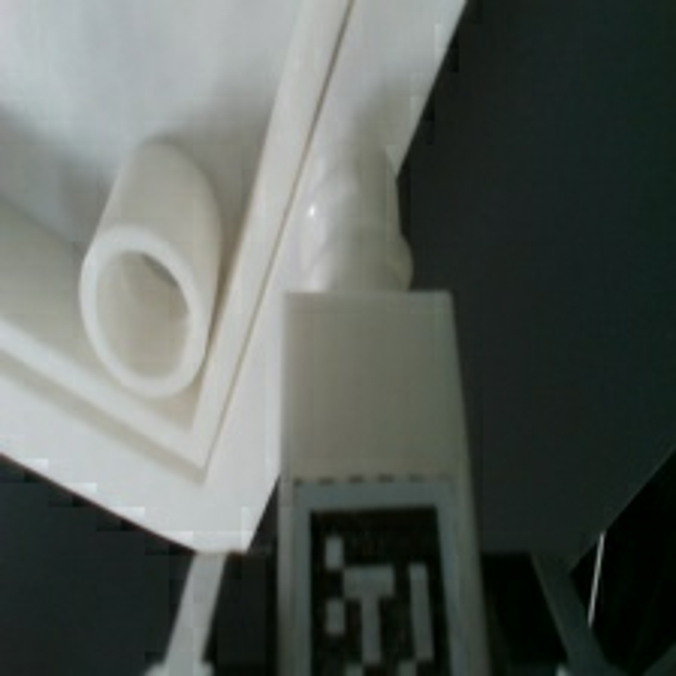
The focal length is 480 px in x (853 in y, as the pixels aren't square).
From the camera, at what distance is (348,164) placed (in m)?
0.101

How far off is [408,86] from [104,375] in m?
0.103

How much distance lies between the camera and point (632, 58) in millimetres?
135

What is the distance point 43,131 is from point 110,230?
36 millimetres

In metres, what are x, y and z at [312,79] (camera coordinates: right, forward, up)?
(-0.007, 0.107, 0.032)

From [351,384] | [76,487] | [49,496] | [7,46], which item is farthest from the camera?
[49,496]

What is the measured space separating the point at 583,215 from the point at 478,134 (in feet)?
0.132

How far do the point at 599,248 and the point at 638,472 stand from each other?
0.241 feet

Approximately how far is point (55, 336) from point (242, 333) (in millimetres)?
56

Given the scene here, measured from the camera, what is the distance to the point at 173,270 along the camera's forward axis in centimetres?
12.6

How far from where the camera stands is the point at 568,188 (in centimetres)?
15.0

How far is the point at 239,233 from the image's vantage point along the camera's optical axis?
146 millimetres

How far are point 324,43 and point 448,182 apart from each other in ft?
0.191

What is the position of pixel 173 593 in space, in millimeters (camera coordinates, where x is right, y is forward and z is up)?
(-80, 227, -70)

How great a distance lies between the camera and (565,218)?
6.05 inches

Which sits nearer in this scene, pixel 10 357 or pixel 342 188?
pixel 342 188

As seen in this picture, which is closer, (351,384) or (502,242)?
(351,384)

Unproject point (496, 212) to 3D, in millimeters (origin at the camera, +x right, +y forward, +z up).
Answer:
(49, 152, 22)

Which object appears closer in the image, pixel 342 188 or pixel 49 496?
pixel 342 188

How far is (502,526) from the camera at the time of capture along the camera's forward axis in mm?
211

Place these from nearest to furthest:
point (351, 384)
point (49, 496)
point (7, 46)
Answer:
point (351, 384), point (7, 46), point (49, 496)

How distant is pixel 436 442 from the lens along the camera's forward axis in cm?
7.5

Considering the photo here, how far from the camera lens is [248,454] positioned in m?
0.152
